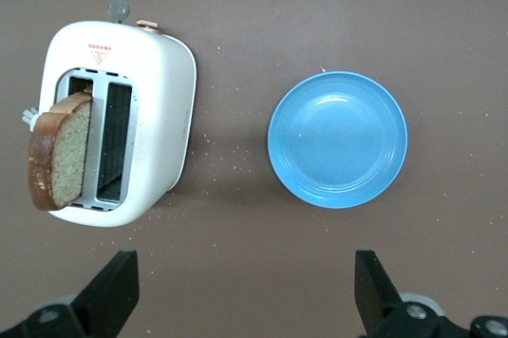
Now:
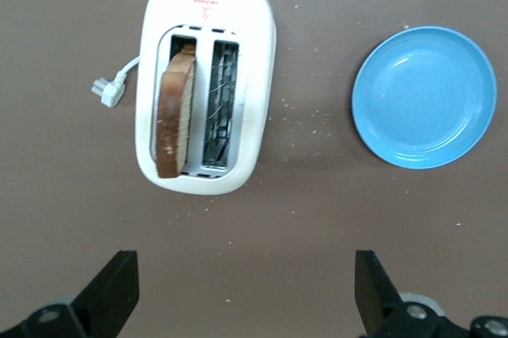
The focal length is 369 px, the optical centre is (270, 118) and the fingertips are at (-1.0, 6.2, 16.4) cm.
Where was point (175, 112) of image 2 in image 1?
[47, 150]
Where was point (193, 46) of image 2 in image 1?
[90, 86]
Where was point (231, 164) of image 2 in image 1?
[122, 198]
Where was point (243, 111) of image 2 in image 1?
[133, 149]
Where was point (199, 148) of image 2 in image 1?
[94, 182]
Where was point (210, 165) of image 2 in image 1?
[105, 198]
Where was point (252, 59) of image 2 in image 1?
[144, 100]
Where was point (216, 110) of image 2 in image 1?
[116, 146]
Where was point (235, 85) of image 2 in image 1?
[128, 124]
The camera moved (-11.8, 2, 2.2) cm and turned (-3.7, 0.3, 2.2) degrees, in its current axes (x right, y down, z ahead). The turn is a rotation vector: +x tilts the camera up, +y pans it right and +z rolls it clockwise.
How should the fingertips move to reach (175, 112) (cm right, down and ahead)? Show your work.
Match in image 1: (47, 150)
Lens distortion: small
Without the rotation = (47, 150) rotated by (3.7, -0.3, -2.2) degrees = (46, 135)
Disparity in x = 46 - 175 = -129 px
Pixels from centre = 46 - 270 = -224 px
Depth = (focal length * move right - pixels from centre * move ahead) / disparity = (369 * (-11.8) - (-224) * 2.2) / (-129) = (-4354.2 - (-492.8)) / (-129) = -3861.4 / (-129) = 29.9 cm
Right of the camera = (x - centre x) * depth / focal length = (175 - 270) * 29.9 / 369 = -7.7 cm
Down from the camera = (y - centre y) * depth / focal length = (112 - 118) * 29.9 / 369 = -0.5 cm
From the fingertips = (right, down, depth) - fingertips = (-7.7, -0.5, 29.9) - (-1.0, 6.2, 16.4) = (-6.7, -6.7, 13.5) cm
Is that point where the fingertips would close? no
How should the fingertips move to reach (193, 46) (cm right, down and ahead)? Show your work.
Match in image 1: (90, 86)
Lens distortion: small
Without the rotation = (90, 86) rotated by (3.7, -0.3, -2.2) degrees = (85, 69)
Disparity in x = 85 - 193 = -108 px
Pixels from centre = 85 - 270 = -185 px
Depth = (focal length * move right - pixels from centre * move ahead) / disparity = (369 * (-11.8) - (-185) * 2.2) / (-108) = (-4354.2 - (-407)) / (-108) = -3947.2 / (-108) = 36.5 cm
Right of the camera = (x - centre x) * depth / focal length = (193 - 270) * 36.5 / 369 = -7.6 cm
Down from the camera = (y - centre y) * depth / focal length = (46 - 118) * 36.5 / 369 = -7.1 cm
From the fingertips = (right, down, depth) - fingertips = (-7.6, -7.1, 36.5) - (-1.0, 6.2, 16.4) = (-6.6, -13.3, 20.1) cm
Is that point where the fingertips would close? no
